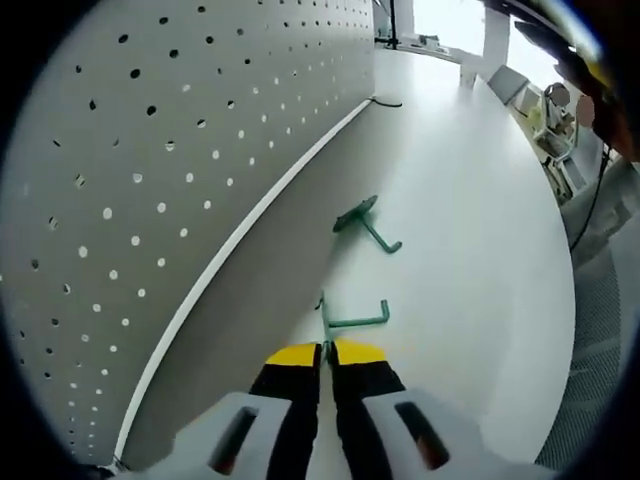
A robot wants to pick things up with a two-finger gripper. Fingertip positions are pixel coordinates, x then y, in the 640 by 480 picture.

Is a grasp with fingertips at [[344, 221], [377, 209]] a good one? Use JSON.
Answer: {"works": false, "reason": "finger_hits_object"}

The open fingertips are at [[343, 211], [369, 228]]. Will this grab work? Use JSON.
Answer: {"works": true}

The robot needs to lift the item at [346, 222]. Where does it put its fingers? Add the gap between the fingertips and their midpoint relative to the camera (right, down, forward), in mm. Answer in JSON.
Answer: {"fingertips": [[325, 216], [385, 221]], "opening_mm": 48, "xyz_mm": [26, -20, 166]}

